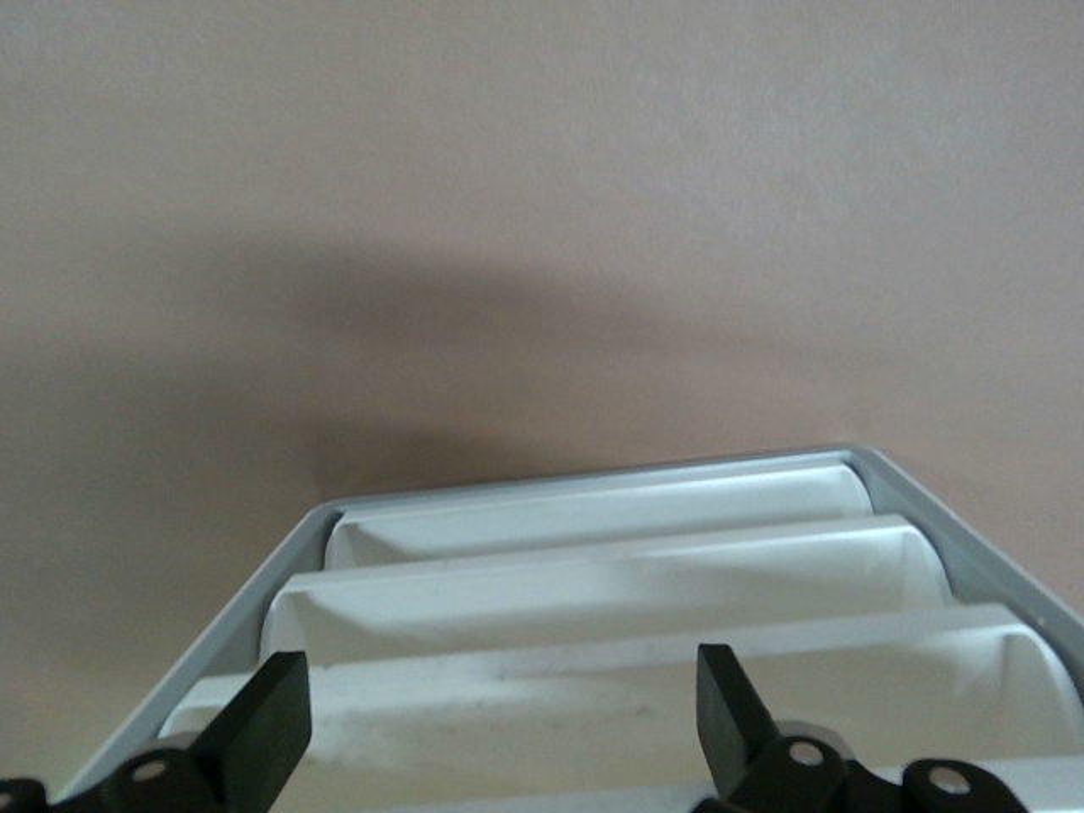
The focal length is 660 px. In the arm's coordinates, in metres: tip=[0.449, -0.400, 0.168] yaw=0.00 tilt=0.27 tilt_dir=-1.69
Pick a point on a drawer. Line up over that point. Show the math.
Drawer: at (644, 713)
Where the gripper would land: (536, 418)
Offset right in the image ≈ 0.037 m
Offset up in the image ≈ -0.032 m
Image right, in the arm's axes = (cos(yaw), sin(yaw)) = (cos(0.00), sin(0.00)) = (1.000, 0.000)
Image up, in the arm's axes = (-sin(yaw), cos(yaw)) = (0.000, 1.000)
Move = offset right × image right + offset up × image up = 0.037 × (1.000, 0.000) + (-0.032) × (0.000, 1.000) = (0.037, -0.032) m
Goal = tip + move = (0.449, -0.400) + (0.037, -0.032) = (0.486, -0.432) m
Length of the move = √(0.037² + (-0.032)²) = 0.049 m
Lined up to begin with (within 0.02 m)? 0.049 ≥ 0.02, so no
